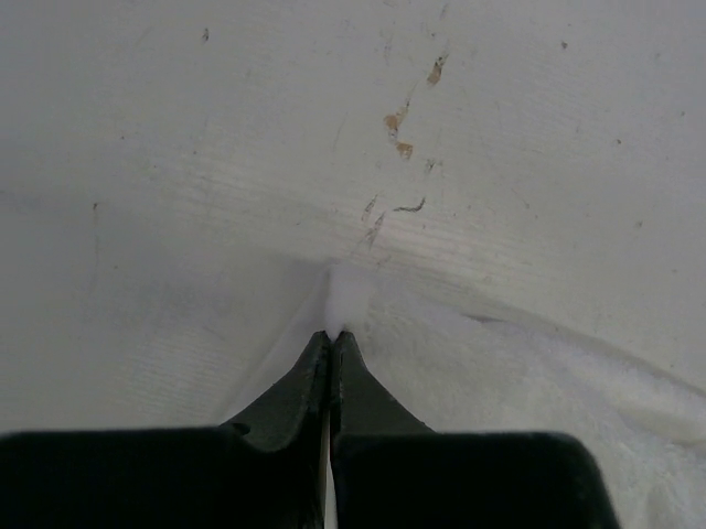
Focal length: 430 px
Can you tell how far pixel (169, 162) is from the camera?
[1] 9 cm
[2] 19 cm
2

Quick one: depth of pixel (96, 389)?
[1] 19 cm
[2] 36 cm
1

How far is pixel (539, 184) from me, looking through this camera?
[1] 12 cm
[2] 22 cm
2

